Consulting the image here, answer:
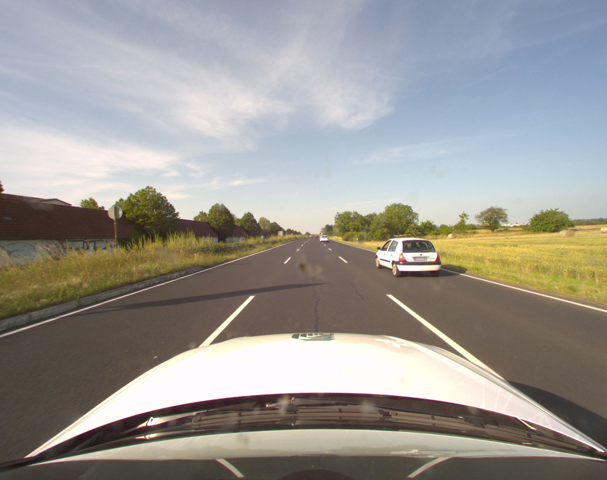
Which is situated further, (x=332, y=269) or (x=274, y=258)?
(x=274, y=258)

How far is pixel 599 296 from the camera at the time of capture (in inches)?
224

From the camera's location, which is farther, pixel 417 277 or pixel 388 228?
pixel 388 228

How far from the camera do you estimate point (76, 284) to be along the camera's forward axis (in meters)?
6.76

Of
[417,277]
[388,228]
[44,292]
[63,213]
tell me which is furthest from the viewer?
[388,228]

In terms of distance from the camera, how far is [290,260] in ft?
53.8

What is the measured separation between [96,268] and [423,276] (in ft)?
35.9

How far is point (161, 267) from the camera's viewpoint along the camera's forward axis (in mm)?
10489

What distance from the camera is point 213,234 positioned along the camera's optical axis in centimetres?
6931

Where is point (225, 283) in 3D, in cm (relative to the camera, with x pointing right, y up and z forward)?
(-261, -142, 884)

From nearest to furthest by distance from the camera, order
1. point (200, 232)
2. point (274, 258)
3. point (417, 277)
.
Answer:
1. point (417, 277)
2. point (274, 258)
3. point (200, 232)

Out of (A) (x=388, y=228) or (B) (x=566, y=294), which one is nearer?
(B) (x=566, y=294)

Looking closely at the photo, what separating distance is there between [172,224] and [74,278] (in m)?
42.5

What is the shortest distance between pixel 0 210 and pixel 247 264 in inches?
1088

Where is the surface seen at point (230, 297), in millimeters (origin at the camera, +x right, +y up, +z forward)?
(-1845, -1436, 6675)

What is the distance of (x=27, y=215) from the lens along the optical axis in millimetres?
27176

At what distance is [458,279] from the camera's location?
27.9ft

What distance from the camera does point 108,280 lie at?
755 cm

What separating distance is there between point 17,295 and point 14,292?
0.08 m

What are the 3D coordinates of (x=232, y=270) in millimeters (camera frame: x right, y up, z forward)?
(-3282, -1392, 12098)

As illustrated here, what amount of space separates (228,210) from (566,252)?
70909 mm

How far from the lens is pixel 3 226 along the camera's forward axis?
79.8 feet

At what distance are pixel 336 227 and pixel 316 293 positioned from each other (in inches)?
2815
